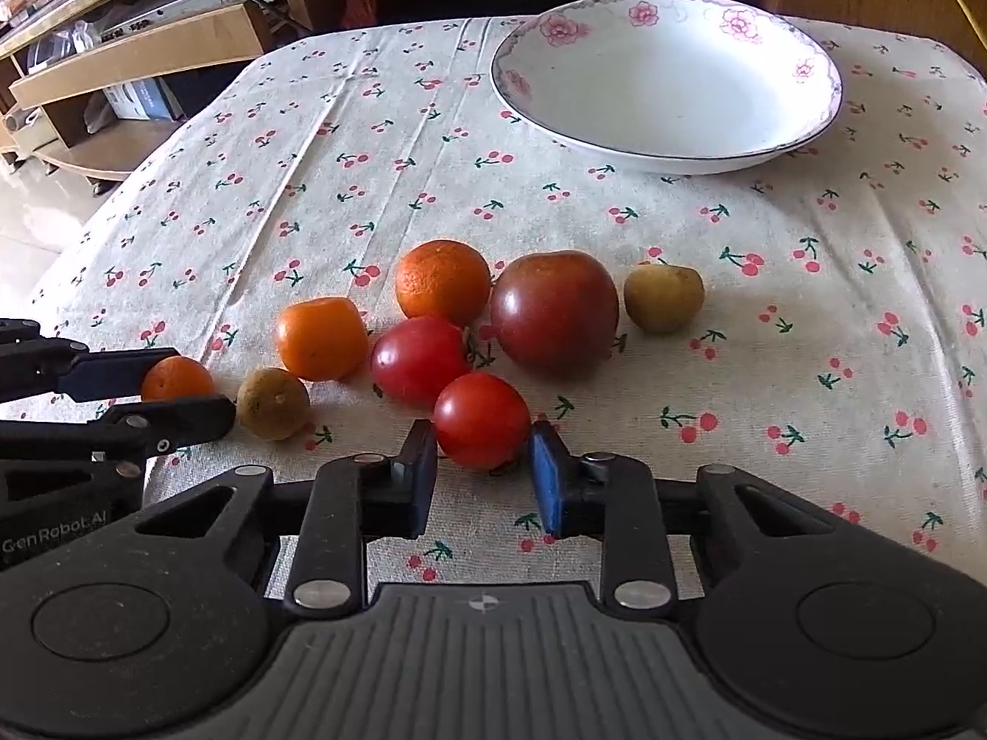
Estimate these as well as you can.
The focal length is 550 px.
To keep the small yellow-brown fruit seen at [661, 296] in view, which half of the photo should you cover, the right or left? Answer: Left.
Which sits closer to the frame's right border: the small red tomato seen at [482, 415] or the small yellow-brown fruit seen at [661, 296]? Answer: The small yellow-brown fruit.
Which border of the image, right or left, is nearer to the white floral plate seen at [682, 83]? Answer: Right.
